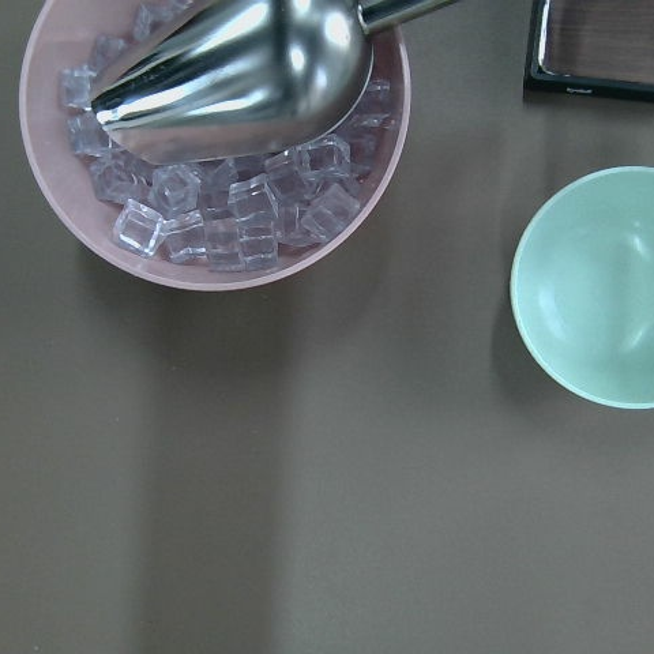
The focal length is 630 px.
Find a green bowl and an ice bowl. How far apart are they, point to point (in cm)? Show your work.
Green bowl: pixel (634, 286), depth ≈ 40.0 cm
Ice bowl: pixel (68, 26), depth ≈ 34.0 cm
Difference in the image plane ≈ 36.1 cm
Depth difference = 40.0 - 34.0 = 6.0 cm
Total distance = sqrt(difference in the image plane^2 + depth difference^2) = sqrt(36.1^2 + 6.0^2) = 36.6 cm
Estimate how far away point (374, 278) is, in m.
0.414
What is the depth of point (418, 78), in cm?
41.8
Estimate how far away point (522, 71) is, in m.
0.417
